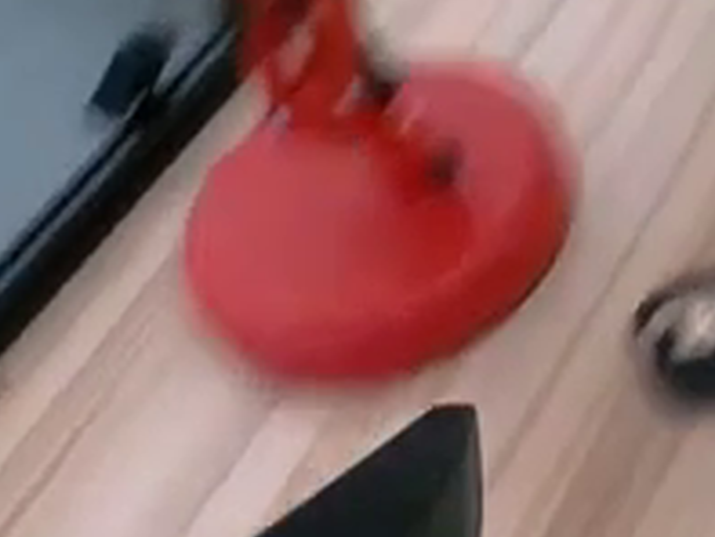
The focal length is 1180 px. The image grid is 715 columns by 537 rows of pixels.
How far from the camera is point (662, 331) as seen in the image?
346 millimetres

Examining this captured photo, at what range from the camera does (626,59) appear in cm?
47.1

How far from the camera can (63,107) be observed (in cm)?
242.3

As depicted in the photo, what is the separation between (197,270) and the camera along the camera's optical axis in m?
0.439

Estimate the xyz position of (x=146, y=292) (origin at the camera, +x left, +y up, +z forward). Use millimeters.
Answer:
(79, -9, 485)

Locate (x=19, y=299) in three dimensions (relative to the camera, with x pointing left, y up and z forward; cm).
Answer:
(12.8, -1.2, 49.4)

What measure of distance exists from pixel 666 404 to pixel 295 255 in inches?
5.61

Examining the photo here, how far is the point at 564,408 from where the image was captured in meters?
0.366

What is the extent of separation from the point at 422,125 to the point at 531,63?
0.251 feet

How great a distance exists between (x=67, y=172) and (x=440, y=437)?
456 millimetres

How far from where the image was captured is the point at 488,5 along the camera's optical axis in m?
0.535

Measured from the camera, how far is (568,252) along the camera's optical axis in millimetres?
410

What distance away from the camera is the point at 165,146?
1.759ft

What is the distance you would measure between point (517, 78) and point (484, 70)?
1.40 inches

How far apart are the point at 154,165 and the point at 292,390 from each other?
0.159 metres

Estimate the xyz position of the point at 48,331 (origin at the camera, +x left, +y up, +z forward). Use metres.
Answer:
(0.117, -0.025, 0.490)

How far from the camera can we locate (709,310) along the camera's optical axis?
1.116ft
